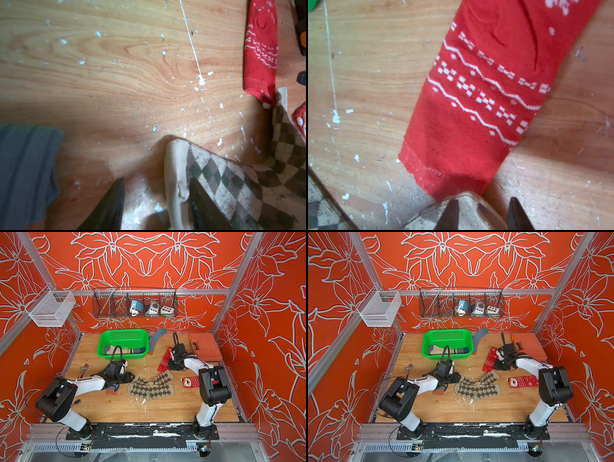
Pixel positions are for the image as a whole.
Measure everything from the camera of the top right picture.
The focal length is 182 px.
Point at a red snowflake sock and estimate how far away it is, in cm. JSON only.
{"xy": [491, 87], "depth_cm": 12.2}
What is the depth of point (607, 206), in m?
0.113
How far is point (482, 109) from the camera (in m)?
0.125
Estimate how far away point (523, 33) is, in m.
0.110
